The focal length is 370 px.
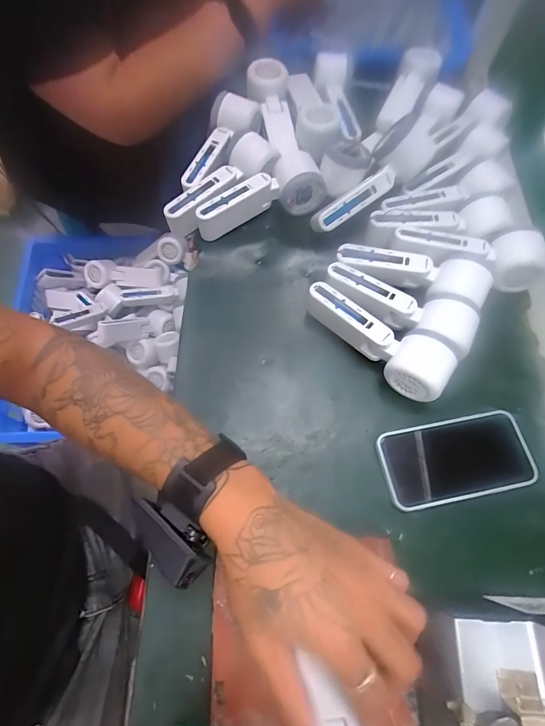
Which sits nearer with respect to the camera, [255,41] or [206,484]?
[206,484]

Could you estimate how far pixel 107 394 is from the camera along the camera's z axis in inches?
11.54

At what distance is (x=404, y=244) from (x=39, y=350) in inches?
14.69

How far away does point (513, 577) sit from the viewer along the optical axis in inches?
13.18

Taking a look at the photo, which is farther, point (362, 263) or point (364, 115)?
point (364, 115)

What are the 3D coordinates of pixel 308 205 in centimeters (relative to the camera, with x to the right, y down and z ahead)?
(4.6, -19.9, 47.1)

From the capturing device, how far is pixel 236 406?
1.256ft

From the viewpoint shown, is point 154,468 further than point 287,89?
No

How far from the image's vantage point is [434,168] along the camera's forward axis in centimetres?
45.4

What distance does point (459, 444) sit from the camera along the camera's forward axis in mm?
364

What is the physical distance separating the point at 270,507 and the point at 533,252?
38.7 cm

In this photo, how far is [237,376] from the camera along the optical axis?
15.61 inches

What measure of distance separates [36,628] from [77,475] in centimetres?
15.7

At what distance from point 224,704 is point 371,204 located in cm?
49.2

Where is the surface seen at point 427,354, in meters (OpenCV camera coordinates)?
(0.150, -0.008, 0.360)

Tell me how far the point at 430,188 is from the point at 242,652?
510 mm

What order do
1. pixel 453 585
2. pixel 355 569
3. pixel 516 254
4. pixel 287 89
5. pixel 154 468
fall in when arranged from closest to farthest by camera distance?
pixel 355 569, pixel 154 468, pixel 453 585, pixel 516 254, pixel 287 89

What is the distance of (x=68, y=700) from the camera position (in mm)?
397

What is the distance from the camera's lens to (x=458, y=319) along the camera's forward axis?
1.260 ft

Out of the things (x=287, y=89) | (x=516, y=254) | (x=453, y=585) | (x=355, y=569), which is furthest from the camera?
(x=287, y=89)

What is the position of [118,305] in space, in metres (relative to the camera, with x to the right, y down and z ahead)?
(-0.305, -0.114, 0.736)

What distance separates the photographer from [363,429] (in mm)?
375

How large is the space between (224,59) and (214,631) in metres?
0.61
